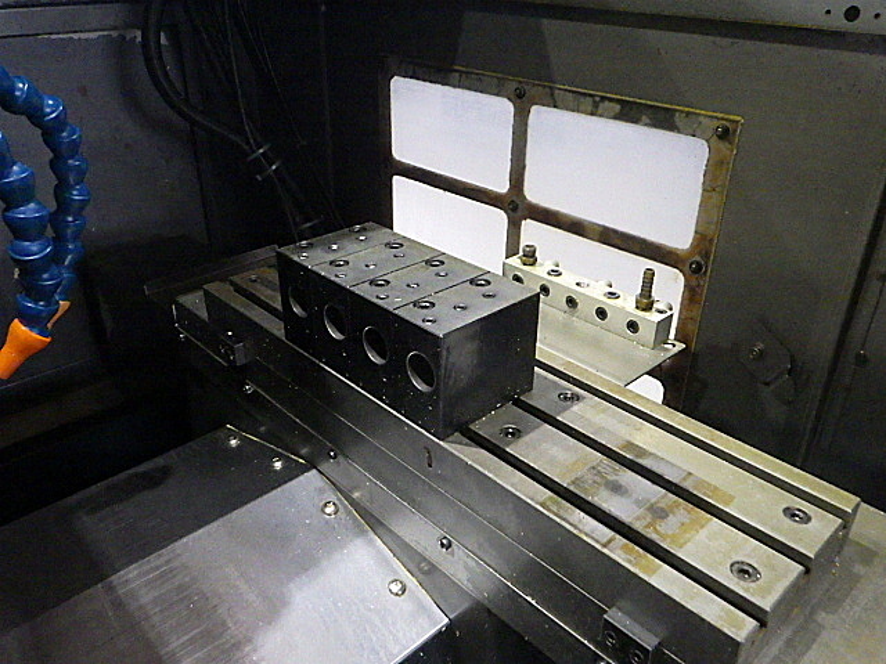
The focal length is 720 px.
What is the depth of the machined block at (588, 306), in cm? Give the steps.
Edge pixels: (503, 272), (670, 330)
Physical size ~ 15.0 cm
Size in pixels = sqrt((670 - 503)**2 + (330 - 272)**2) = 177 px
Distance = focal length * physical size / size in pixels = 720 * 15.0 / 177 = 61.0 cm
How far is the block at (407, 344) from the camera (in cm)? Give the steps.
Edge pixels: (277, 275), (533, 381)
Physical size ~ 19.9 cm
Size in pixels = sqrt((533 - 277)**2 + (381 - 275)**2) = 277 px
Distance = focal length * physical size / size in pixels = 720 * 19.9 / 277 = 51.7 cm
